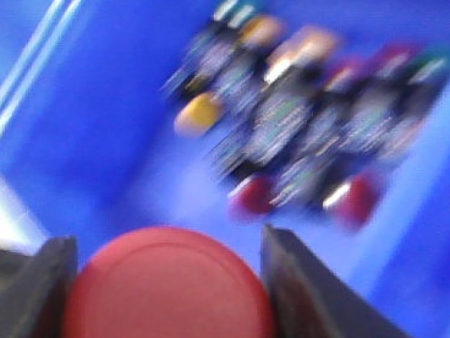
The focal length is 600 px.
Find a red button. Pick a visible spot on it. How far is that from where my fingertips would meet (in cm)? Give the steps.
Where the fingertips would meet: pixel (169, 278), depth ≈ 11.7 cm
Red button: pixel (170, 325), depth ≈ 9.2 cm
Ahead = object depth − fingertip depth = 9.2 − 11.7 = -2.5 cm
Right of the fingertips ≈ 0.0 cm
Down from the fingertips ≈ 0.0 cm
Total distance = √(ahead² + right² + down²) = √((-2.5)² + 0.0² + 0.0²) = 2.5 cm
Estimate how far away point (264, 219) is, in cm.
50.3
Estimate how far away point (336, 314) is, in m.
0.083
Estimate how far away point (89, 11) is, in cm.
59.9
